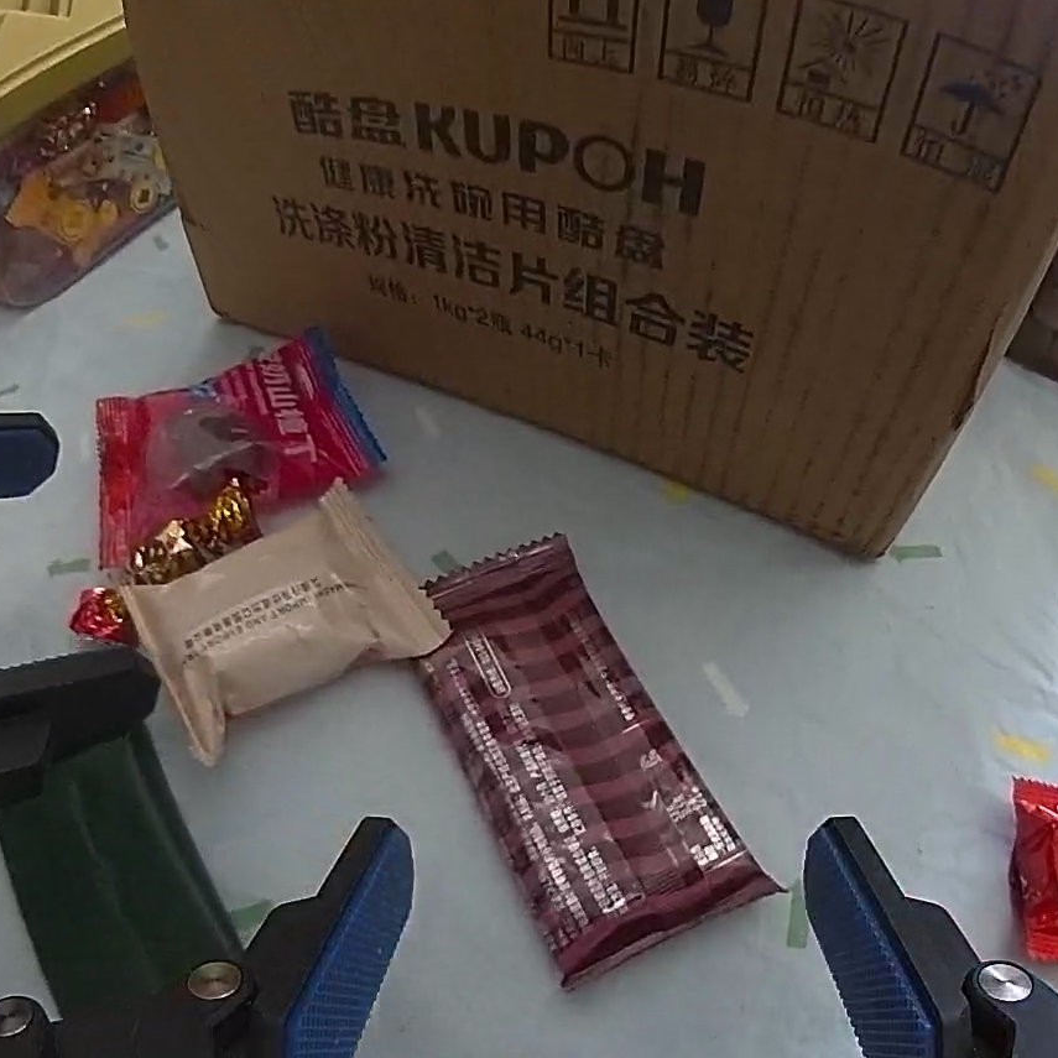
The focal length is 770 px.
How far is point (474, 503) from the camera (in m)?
0.192
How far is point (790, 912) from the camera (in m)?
0.144
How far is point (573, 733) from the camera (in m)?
0.154
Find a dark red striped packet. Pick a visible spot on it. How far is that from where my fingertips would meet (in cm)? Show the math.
Where the fingertips would meet: pixel (614, 833), depth ≈ 12.9 cm
Dark red striped packet: pixel (621, 851), depth ≈ 14.2 cm
Forward = object depth − fingertip depth = 14.2 − 12.9 = 1.3 cm
Right of the fingertips ≈ 0.1 cm
Down from the fingertips ≈ 0.7 cm
Total distance = √(forward² + right² + down²) = √(1.3² + 0.1² + 0.7²) = 1.5 cm
